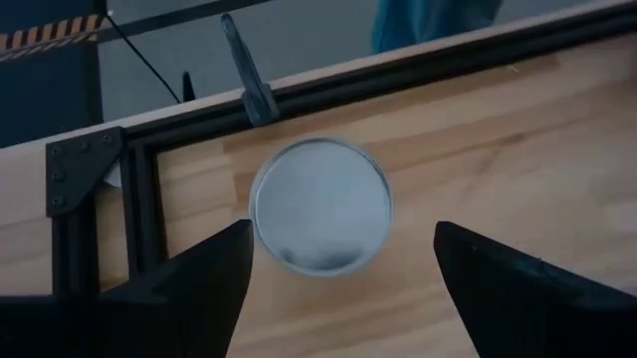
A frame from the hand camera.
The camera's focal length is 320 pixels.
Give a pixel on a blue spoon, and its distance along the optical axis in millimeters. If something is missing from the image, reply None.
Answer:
None
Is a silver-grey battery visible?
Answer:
no
